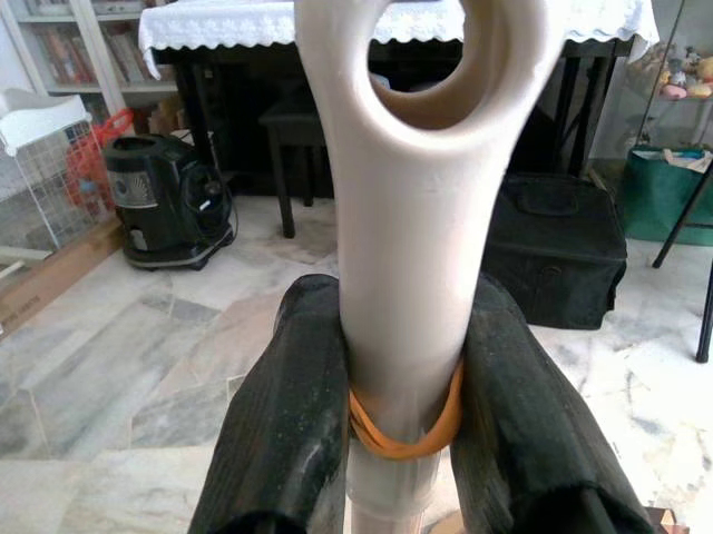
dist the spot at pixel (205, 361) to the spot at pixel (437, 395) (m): 1.137
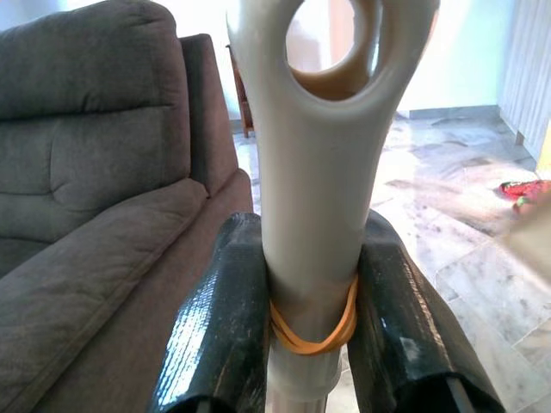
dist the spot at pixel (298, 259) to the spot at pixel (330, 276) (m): 0.007
